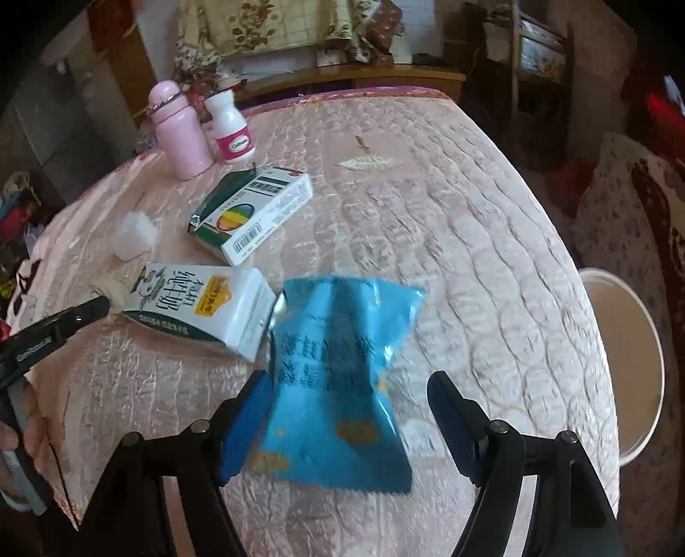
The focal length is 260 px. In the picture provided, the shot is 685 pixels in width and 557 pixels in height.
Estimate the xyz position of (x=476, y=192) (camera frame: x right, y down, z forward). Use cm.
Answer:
(12.5, -10.6, 21.6)

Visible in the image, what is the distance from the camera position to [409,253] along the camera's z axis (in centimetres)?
18.4

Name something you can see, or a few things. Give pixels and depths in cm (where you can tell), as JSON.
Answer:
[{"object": "white bin", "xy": [625, 364]}, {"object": "blue plastic wrapper", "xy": [338, 381], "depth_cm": 12.9}, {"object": "green-and-white medicine box", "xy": [253, 214], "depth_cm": 18.6}]

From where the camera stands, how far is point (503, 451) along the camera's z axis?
0.187ft

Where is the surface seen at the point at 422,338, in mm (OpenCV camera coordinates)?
(45, 21, 150)

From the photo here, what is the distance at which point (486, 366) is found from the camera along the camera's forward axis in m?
0.134

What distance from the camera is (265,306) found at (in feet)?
0.506

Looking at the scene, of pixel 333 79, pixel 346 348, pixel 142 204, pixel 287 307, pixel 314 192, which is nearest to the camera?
pixel 346 348

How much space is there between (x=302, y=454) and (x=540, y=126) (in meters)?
1.424

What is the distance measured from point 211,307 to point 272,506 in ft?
0.379

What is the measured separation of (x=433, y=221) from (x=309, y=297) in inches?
4.81

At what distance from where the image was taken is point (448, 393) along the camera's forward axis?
9.1 cm

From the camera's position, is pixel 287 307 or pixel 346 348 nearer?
pixel 346 348

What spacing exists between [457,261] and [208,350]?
7.30 inches

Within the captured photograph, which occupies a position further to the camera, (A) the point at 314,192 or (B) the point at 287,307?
(A) the point at 314,192

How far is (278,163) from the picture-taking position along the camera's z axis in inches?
11.22

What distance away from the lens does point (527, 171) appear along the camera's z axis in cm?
93.7

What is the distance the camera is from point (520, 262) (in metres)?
0.169
